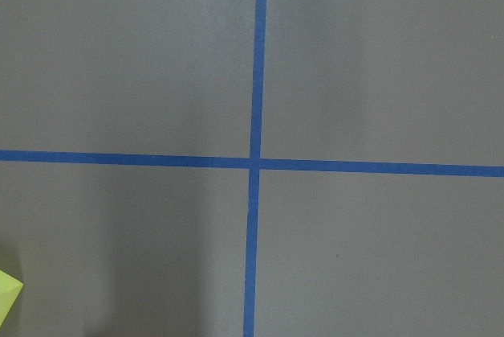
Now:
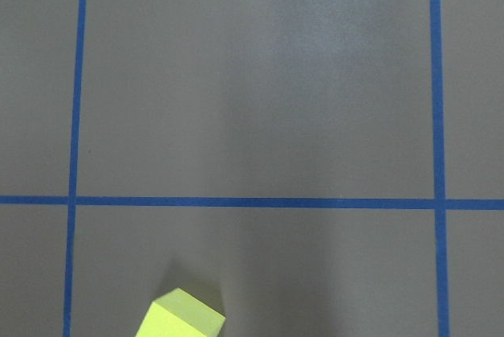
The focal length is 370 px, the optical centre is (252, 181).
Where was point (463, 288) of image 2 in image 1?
[271, 247]
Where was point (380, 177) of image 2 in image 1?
[197, 134]
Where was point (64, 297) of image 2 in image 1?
out of view
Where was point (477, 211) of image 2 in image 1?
[289, 171]
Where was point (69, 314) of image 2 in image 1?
out of view
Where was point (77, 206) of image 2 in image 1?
out of view
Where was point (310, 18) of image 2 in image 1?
out of view
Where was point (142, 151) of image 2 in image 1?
out of view
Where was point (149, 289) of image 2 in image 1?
out of view
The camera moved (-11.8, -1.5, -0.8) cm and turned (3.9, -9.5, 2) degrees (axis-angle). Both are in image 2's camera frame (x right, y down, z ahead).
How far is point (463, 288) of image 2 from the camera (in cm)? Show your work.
In image 1: (271, 247)
Lens distortion: small
With the camera's turn undone = (271, 247) rotated by (-3.9, 9.5, -2) degrees = (337, 273)
Shift in x = 337 - 463 = -126 px
Pixels from centre = 337 - 252 = 85 px
Depth = (focal length * move right - pixels from centre * move ahead) / shift = (370 * (-11.8) - 85 * (-0.8)) / (-126) = (-4366 - (-68)) / (-126) = -4298 / (-126) = 34.1 cm
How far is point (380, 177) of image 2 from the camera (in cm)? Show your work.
In image 1: (197, 134)
Lens distortion: small
With the camera's turn undone = (197, 134) rotated by (-3.9, 9.5, -2) degrees = (258, 161)
Shift in x = 258 - 380 = -122 px
Pixels from centre = 258 - 252 = 6 px
Depth = (focal length * move right - pixels from centre * move ahead) / shift = (370 * (-11.8) - 6 * (-0.8)) / (-122) = (-4366 - (-4.8)) / (-122) = -4361.2 / (-122) = 35.7 cm
